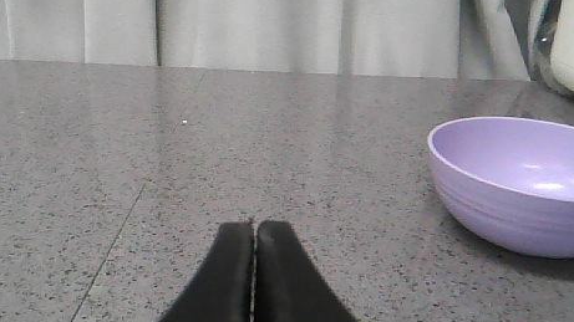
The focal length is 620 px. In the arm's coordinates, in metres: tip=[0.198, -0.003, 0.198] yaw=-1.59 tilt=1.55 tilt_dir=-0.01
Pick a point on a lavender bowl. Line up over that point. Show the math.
Lavender bowl: pixel (511, 163)
Spot straight below the gripper: below the picture
Offset right in the picture ≈ 0.188 m
Offset up in the picture ≈ 0.299 m
Picture right, in the arm's axes = (cos(yaw), sin(yaw)) = (cos(-1.59), sin(-1.59)) = (-0.019, -1.000)
Picture up, in the arm's axes = (-sin(yaw), cos(yaw)) = (1.000, -0.019)
Move = offset right · picture right + offset up · picture up = 0.188 · (-0.019, -1.000) + 0.299 · (1.000, -0.019) = (0.295, -0.194) m
New position = tip + move = (0.198, -0.003) + (0.295, -0.194) = (0.493, -0.197) m
Distance to move = √(0.295² + (-0.194)²) = 0.353 m
Lined up to begin with (within 0.02 m)? 0.353 ≥ 0.02, so no
